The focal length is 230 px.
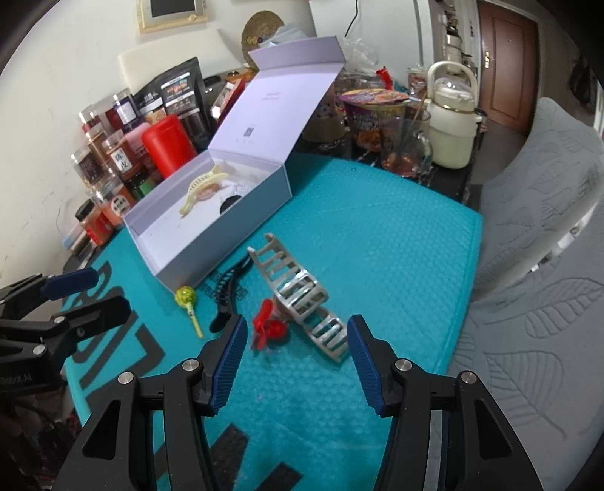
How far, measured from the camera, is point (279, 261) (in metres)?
0.200

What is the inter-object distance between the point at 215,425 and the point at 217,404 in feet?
0.546

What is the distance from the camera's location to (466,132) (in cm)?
26.2

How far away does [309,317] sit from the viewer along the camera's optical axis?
0.689 ft

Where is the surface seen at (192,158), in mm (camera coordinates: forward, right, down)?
(473, -246, -235)

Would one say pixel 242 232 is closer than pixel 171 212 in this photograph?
Yes

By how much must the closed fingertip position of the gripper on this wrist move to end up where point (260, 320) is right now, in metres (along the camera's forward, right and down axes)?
(0.077, -0.035, 0.021)

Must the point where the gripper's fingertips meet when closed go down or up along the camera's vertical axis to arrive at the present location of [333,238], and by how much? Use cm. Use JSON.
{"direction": "up", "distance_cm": 5.9}

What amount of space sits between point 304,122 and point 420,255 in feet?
0.781

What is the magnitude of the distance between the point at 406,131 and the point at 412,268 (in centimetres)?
20.7

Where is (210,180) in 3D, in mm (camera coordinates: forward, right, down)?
(380, -155, -138)

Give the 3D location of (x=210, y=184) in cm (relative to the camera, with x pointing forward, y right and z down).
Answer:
(39.0, -15.8, -13.3)

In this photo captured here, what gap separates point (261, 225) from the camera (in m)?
0.322

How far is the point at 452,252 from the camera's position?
220 mm

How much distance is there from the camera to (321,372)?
0.627 feet

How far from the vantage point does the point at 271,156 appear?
31.4cm

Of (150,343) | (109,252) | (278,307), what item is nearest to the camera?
(278,307)

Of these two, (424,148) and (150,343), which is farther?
(424,148)

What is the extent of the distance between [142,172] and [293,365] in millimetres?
527

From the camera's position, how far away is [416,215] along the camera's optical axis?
0.262 m

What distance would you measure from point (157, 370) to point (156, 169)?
1.630 feet

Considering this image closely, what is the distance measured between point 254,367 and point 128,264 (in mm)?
310

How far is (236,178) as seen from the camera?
410mm

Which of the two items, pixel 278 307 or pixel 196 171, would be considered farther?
pixel 196 171

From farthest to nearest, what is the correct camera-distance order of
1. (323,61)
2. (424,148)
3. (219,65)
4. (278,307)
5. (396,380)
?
(219,65), (323,61), (424,148), (278,307), (396,380)

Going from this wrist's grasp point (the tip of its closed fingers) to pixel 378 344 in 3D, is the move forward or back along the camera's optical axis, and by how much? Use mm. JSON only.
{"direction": "back", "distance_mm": 42}

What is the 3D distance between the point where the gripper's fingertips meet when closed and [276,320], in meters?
0.085
